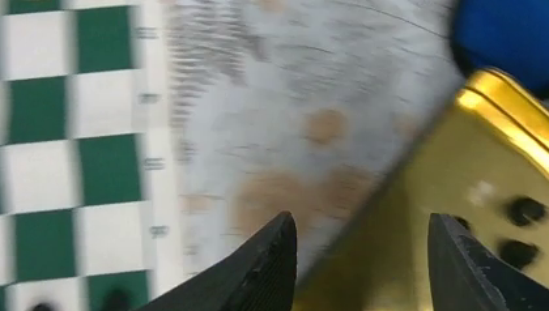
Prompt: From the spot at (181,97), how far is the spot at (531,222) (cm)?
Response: 20.7 centimetres.

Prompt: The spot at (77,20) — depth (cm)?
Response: 33.6 centimetres.

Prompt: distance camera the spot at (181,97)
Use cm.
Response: 32.8 centimetres.

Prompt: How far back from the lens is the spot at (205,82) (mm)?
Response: 327 millimetres.

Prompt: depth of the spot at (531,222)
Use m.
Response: 0.294 metres.

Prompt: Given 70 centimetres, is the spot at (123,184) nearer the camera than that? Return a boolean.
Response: True

